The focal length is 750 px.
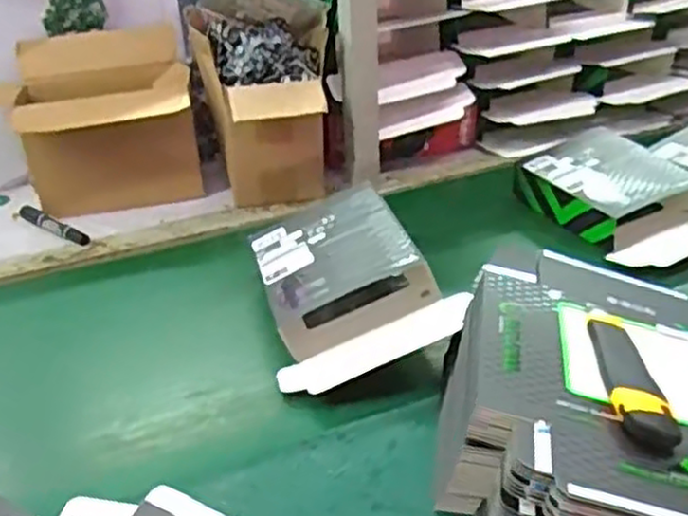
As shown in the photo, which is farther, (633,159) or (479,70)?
(479,70)

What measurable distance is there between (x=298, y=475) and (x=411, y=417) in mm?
120

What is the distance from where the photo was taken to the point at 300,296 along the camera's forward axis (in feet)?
2.44

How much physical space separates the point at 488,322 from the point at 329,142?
0.52 meters

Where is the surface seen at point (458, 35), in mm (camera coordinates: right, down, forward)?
(168, -328, 1115)

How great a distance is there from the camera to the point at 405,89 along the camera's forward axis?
3.576 feet

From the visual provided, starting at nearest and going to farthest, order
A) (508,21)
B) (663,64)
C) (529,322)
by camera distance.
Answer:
(529,322) < (508,21) < (663,64)

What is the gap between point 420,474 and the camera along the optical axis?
0.62 meters

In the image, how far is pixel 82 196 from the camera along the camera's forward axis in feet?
3.35

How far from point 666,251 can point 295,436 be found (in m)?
0.50

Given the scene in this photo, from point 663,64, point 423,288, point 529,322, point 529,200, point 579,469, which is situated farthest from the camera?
point 663,64

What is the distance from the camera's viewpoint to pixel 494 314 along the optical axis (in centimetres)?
63.1

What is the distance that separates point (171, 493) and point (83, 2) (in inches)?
30.39

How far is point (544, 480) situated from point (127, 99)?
0.73 metres

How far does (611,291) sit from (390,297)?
21.9 cm

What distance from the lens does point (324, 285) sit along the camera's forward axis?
0.74 meters

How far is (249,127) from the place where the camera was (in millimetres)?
988

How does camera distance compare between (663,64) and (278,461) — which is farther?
(663,64)

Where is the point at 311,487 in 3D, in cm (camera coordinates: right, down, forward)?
(-2.7, 18.9, 61.2)

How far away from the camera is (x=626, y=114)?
1242mm

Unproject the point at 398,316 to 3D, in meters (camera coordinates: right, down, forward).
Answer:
(0.056, 0.061, 0.776)

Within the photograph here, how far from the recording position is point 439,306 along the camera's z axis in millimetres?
767

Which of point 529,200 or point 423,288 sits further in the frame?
point 529,200
